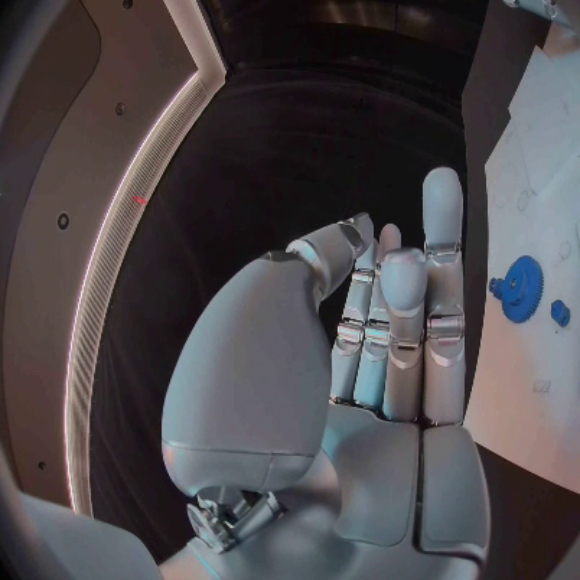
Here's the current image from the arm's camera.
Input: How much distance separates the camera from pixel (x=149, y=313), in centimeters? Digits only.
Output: 93.2
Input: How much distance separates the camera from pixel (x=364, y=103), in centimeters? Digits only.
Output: 76.1
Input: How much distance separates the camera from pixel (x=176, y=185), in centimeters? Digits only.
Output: 118.2
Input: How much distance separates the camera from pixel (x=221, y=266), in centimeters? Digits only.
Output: 80.2
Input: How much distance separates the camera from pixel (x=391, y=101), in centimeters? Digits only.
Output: 70.7
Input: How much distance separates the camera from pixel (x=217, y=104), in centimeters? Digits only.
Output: 139.2
